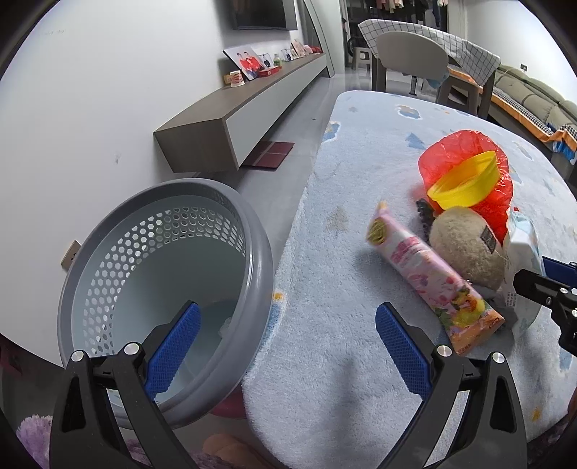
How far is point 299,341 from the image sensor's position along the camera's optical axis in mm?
133

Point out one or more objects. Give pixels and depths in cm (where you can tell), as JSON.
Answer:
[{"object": "grey perforated waste basket", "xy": [162, 274], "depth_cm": 30.7}, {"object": "beige fuzzy ball", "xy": [465, 245], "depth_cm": 11.1}, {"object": "long low wall cabinet", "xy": [245, 105], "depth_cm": 66.8}, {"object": "pink snack wrapper", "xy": [428, 277], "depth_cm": 12.4}, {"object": "sofa", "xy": [533, 90]}]

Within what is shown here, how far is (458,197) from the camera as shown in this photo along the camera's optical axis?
0.13m

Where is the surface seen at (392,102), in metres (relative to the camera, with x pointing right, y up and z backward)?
(0.237, 0.320, -0.395)

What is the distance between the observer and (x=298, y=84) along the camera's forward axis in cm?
123.1

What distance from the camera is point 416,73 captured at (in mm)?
707

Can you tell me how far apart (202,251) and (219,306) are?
0.424 feet

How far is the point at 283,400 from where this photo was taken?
0.11 m

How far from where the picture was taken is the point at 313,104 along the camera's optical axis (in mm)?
1612

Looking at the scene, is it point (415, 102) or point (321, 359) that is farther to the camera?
point (415, 102)

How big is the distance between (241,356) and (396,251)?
0.12 m

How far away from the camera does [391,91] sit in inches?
79.06

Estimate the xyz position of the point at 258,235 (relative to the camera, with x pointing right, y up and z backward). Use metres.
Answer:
(-0.024, 0.005, -0.167)

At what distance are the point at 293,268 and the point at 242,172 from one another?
96.8 centimetres

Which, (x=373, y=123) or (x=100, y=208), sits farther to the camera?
(x=100, y=208)

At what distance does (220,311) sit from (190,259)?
4.58 inches

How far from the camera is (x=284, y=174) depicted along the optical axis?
0.98 m

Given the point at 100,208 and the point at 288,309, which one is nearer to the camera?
the point at 288,309
